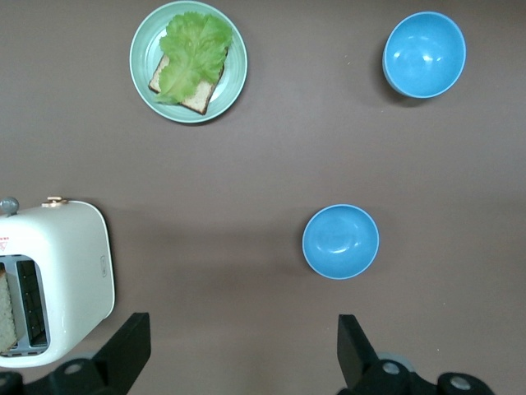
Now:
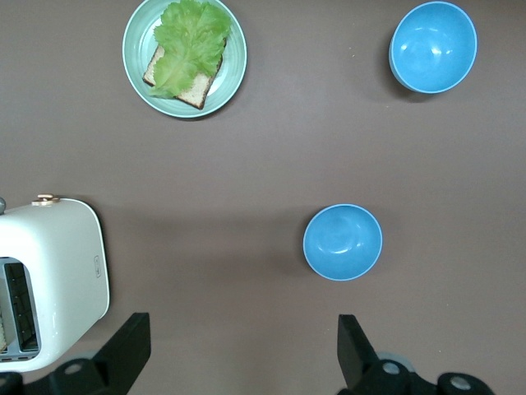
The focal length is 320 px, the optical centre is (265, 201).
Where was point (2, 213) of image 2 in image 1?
[15, 213]
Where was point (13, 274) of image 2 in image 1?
[24, 271]
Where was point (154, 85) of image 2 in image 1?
[159, 92]
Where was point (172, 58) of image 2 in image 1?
[176, 66]
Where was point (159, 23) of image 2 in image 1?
[165, 34]
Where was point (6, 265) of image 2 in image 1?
[18, 262]
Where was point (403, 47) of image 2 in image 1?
[396, 54]
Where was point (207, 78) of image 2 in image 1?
[209, 85]
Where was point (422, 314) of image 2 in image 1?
[419, 313]
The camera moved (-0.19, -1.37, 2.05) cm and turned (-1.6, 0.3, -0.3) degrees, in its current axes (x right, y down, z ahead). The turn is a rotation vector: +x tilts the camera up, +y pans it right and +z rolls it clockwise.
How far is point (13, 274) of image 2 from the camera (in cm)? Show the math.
In image 1: (24, 271)
Lens distortion: small
Without the rotation = (24, 271) rotated by (1.6, -0.3, 0.3) degrees = (22, 261)
Disparity in y = 261 - 274 = -13 px
Pixels from centre = 261 - 201 = 60 px
Depth = (focal length · move down - pixels from centre · move ahead) / disparity = (320 · (-1.37) - 60 · 2.05) / (-13) = (-438.4 - 123) / (-13) = -561.4 / (-13) = 43.2 cm
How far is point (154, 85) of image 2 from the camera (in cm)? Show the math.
In image 1: (159, 92)
Lens distortion: small
Without the rotation = (159, 92) rotated by (1.6, -0.3, 0.3) degrees = (157, 81)
Disparity in y = 81 - 85 = -4 px, too small to triangulate
Estimated depth ≈ 53.1 cm
